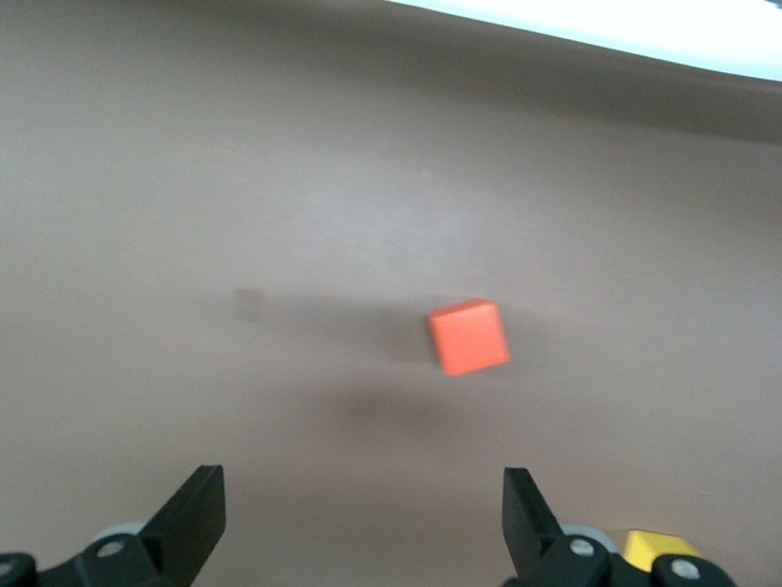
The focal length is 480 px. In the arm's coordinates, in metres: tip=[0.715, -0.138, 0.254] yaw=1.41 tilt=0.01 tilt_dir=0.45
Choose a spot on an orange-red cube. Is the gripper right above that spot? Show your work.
Orange-red cube: pixel (468, 333)
Where the gripper would land: (381, 339)
Offset right in the picture ≈ 0.072 m
Offset up in the picture ≈ 0.012 m
Picture right, in the arm's axes = (cos(yaw), sin(yaw)) = (cos(1.41), sin(1.41)) = (0.160, 0.987)
Picture up, in the arm's axes = (-sin(yaw), cos(yaw)) = (-0.987, 0.160)
Move = offset right * picture right + offset up * picture up = 0.072 * (0.160, 0.987) + 0.012 * (-0.987, 0.160) = (0.000, 0.073) m
Target = tip + move = (0.715, -0.138) + (0.000, 0.073) = (0.715, -0.065) m
Distance to move = sqrt(0.000^2 + 0.073^2) = 0.073 m
Lined up (within 0.02 m)? 0.073 >= 0.02, so no
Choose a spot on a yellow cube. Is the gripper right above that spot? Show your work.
Yellow cube: pixel (644, 544)
Where the gripper would land: (381, 339)
Offset right in the picture ≈ 0.237 m
Offset up in the picture ≈ -0.191 m
Picture right, in the arm's axes = (cos(yaw), sin(yaw)) = (cos(1.41), sin(1.41)) = (0.160, 0.987)
Picture up, in the arm's axes = (-sin(yaw), cos(yaw)) = (-0.987, 0.160)
Move = offset right * picture right + offset up * picture up = 0.237 * (0.160, 0.987) + (-0.191) * (-0.987, 0.160) = (0.226, 0.203) m
Target = tip + move = (0.715, -0.138) + (0.226, 0.203) = (0.941, 0.065) m
Distance to move = sqrt(0.226^2 + 0.203^2) = 0.304 m
Lined up (within 0.02 m)? 0.304 >= 0.02, so no
